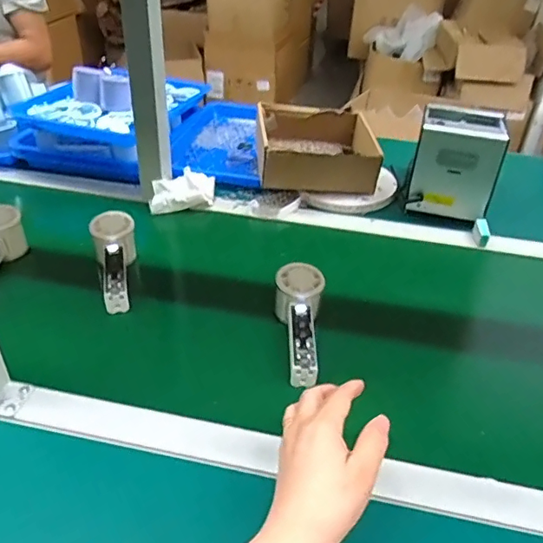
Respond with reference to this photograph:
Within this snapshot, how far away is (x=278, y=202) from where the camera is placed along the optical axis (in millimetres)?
864

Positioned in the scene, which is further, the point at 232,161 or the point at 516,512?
the point at 232,161

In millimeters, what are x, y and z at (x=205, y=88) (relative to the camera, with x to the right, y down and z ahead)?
(-140, -386, 1099)

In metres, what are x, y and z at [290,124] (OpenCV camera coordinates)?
(0.035, -0.274, 0.973)

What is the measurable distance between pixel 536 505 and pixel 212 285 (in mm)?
438

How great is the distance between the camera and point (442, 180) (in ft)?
2.651

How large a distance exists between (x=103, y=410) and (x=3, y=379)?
10.5 centimetres

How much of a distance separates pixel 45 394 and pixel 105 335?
14.5 cm

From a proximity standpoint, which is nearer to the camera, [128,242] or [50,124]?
[128,242]

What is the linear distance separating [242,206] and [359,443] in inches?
21.25

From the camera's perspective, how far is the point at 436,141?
78.1 cm

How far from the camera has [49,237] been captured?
1.039 meters

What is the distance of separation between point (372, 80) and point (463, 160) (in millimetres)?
2090

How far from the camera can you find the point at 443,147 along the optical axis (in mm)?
780

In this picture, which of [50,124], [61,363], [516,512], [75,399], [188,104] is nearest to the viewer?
[516,512]

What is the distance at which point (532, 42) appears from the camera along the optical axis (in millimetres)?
2482

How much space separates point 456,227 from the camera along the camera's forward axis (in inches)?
32.47

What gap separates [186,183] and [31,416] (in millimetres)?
461

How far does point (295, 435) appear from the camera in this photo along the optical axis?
389 mm

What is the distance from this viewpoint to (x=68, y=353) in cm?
65.3

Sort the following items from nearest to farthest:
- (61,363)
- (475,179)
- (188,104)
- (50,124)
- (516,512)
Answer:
1. (516,512)
2. (61,363)
3. (475,179)
4. (50,124)
5. (188,104)

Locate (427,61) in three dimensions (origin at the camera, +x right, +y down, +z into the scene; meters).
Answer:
(0.774, -1.046, 2.595)

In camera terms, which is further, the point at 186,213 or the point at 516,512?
the point at 186,213
